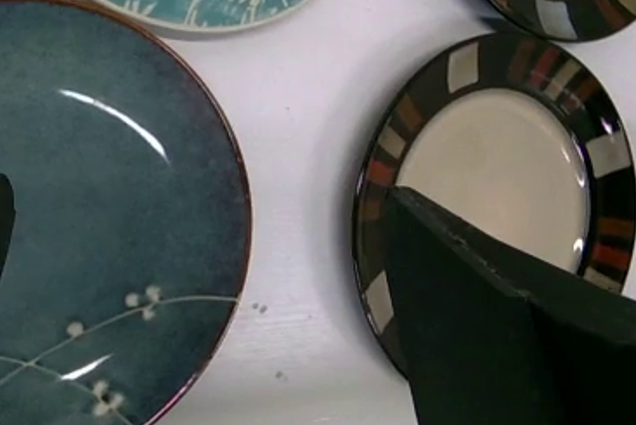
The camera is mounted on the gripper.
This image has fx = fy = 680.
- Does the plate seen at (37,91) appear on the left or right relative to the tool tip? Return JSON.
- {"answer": "left"}
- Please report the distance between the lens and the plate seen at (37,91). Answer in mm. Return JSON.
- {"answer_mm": 305}
